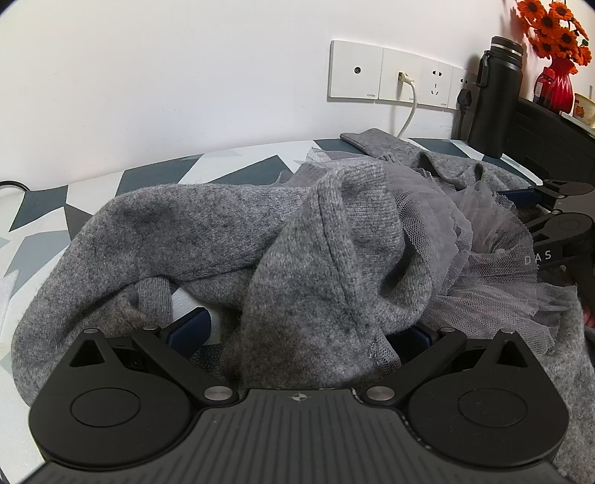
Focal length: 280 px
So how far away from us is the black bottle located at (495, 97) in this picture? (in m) 0.371 metres
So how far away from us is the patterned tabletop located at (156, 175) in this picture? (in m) 0.302 metres
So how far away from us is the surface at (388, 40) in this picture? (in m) 0.336 metres
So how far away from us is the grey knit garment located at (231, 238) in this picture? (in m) 0.141 metres
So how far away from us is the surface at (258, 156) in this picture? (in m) 0.344 metres
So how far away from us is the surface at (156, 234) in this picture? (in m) 0.144 metres
